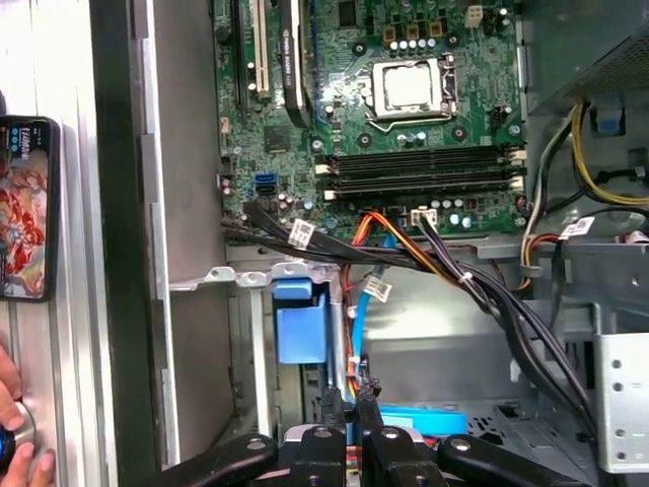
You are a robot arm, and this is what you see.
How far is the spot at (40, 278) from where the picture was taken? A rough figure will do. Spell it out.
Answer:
Fourteen inches.
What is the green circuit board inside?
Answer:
An open metal computer case
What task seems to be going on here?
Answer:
The gripper seems to be working inside an open desktop computer, perhaps to assemble it or take it apart.
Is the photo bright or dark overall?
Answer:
Bright overall
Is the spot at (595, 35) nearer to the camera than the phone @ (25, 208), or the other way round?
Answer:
The spot at (595, 35).
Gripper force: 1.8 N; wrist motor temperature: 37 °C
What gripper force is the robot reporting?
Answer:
The robot reports a gripper force of 1.8 N.
